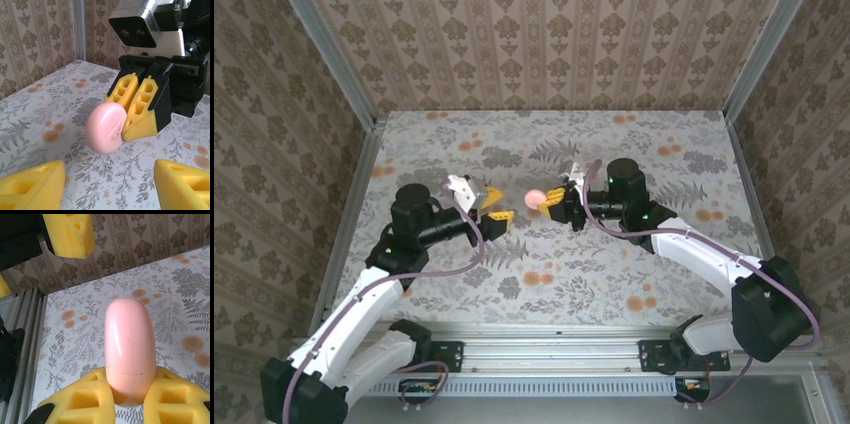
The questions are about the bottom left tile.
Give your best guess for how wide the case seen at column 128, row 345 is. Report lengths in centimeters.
2.0 centimeters.
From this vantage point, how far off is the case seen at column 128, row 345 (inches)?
2.8 inches.
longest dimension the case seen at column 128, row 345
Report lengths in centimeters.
3.8 centimeters.
